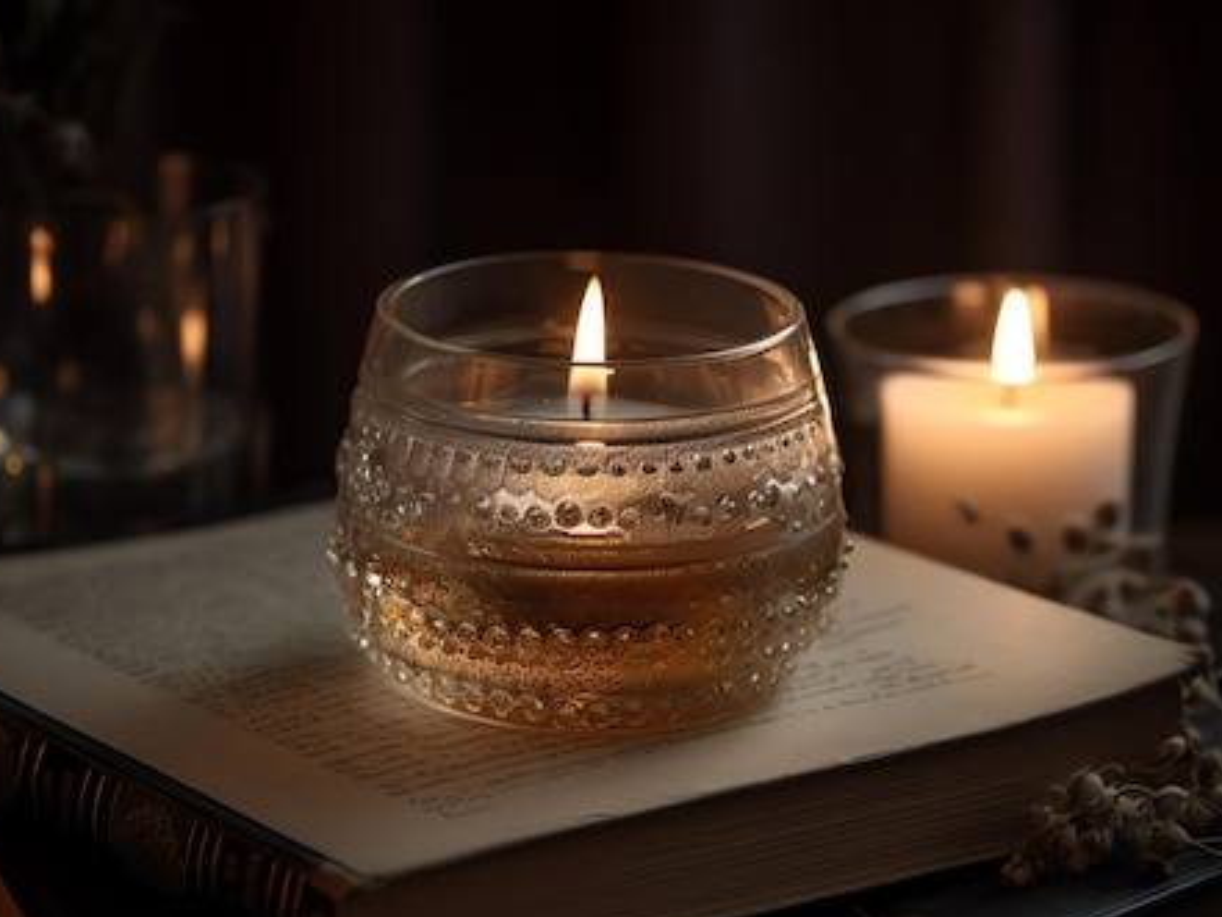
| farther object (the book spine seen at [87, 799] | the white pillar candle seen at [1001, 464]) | The white pillar candle. |
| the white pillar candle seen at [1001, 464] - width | 5.7 cm. |
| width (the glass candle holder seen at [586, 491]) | 9.6 cm. |
